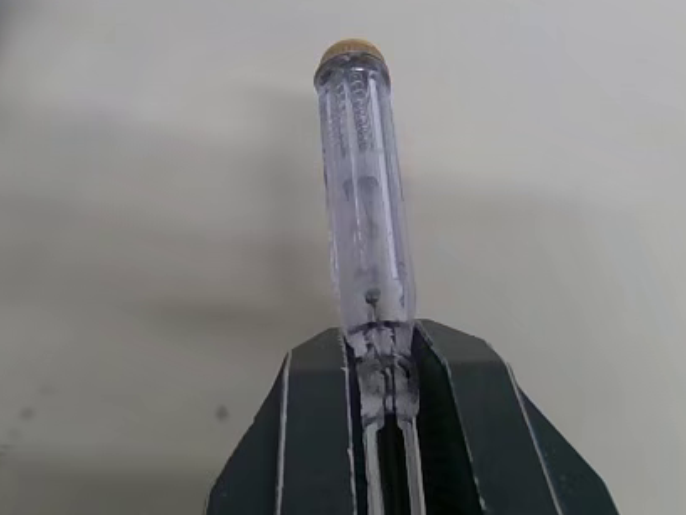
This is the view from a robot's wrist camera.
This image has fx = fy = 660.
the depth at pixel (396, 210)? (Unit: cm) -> 10.4 cm
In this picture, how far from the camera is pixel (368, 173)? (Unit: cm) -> 10.5 cm
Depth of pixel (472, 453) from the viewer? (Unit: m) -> 0.063 m
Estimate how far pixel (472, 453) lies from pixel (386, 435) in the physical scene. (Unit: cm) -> 2.0 cm
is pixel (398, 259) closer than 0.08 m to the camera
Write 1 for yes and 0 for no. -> 0
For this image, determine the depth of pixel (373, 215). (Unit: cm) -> 10.2 cm
